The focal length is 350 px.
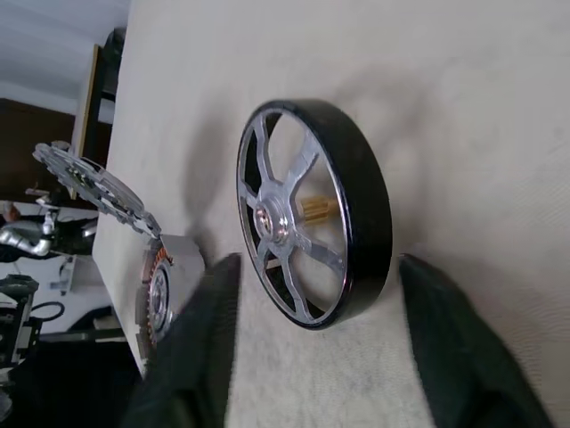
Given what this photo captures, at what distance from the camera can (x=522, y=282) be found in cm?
7.7

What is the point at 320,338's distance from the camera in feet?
0.43

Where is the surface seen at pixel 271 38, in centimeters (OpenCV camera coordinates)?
(-0.5, -8.9, 17.8)

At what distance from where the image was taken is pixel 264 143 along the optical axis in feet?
0.42

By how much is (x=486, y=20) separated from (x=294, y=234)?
7.8 cm

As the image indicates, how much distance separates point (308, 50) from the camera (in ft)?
0.50

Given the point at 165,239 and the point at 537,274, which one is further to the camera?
the point at 165,239

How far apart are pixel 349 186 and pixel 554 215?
0.142 ft

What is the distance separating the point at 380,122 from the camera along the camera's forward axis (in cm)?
11.3

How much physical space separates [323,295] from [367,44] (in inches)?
3.52

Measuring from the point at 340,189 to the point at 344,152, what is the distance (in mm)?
10

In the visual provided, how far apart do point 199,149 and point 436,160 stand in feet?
0.59

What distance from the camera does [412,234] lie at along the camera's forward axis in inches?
3.91

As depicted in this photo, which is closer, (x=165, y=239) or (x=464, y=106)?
(x=464, y=106)

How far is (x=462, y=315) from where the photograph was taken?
0.242 ft

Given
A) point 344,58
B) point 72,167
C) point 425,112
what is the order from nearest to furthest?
point 425,112
point 344,58
point 72,167

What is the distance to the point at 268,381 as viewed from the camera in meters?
0.15

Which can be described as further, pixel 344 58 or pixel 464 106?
pixel 344 58

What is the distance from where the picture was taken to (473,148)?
88 mm

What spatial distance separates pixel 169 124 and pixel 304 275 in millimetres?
232

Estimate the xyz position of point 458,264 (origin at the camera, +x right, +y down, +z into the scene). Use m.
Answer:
(0.045, 0.013, 0.088)

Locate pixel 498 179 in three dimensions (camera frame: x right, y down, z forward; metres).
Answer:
(0.052, -0.008, 0.083)

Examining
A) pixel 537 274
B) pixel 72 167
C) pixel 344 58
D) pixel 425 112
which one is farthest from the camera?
pixel 72 167
